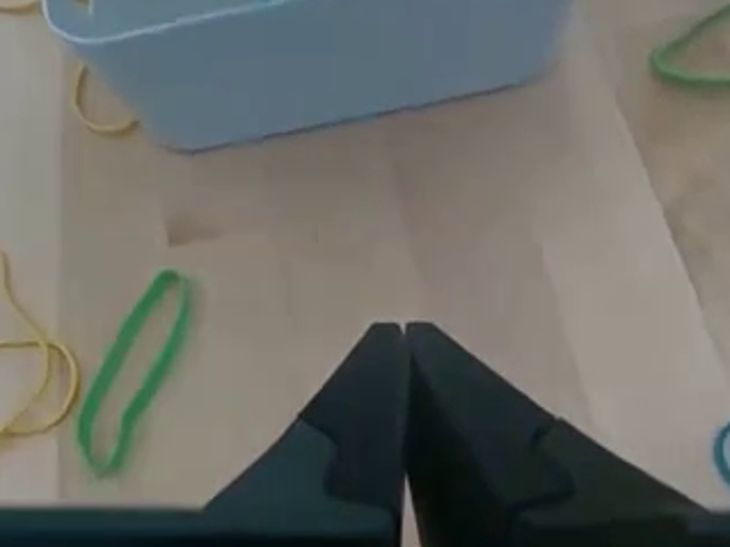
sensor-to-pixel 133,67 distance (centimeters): 25.0
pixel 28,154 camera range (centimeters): 32.2
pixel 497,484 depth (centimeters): 6.6
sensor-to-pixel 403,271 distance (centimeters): 28.1
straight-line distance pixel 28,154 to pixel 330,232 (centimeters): 14.6
